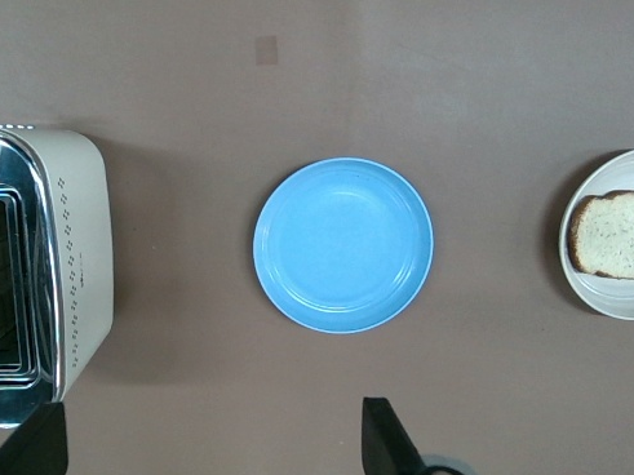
Q: How far is the toaster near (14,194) displaced sideways from the gripper fingers (m)?
A: left by 0.167
Q: Tell me how the hand must move, in its own frame, to be at the plate near (344,243). Give it in m.
A: right by 0.116 / up by 0.004 / forward by 0.402
Q: How far in front of the tool tip does the toaster sit along the gripper's pointing direction, ignoring sideways offset (m)? Digits only.
A: 0.217
